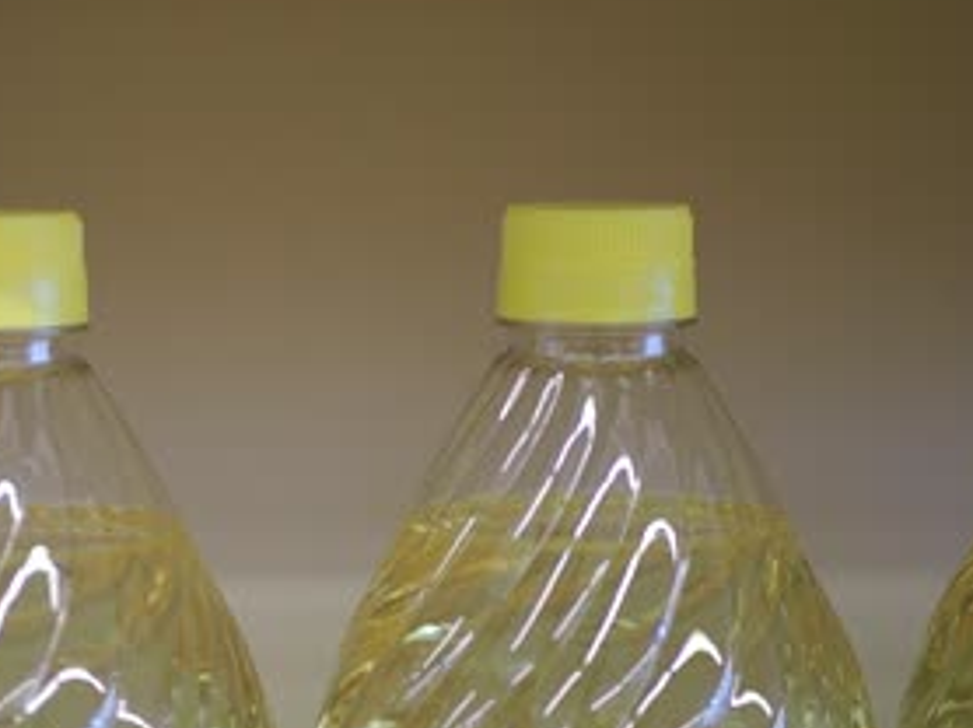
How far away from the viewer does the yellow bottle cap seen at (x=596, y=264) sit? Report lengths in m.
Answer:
0.489 m.
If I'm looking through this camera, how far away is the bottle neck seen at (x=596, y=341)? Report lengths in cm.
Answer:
52.2 cm.
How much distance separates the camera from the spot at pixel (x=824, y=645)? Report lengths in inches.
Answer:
20.6 in.
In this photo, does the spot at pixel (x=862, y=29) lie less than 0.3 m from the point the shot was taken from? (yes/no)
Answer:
No.
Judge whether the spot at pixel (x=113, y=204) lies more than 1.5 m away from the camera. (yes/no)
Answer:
No.
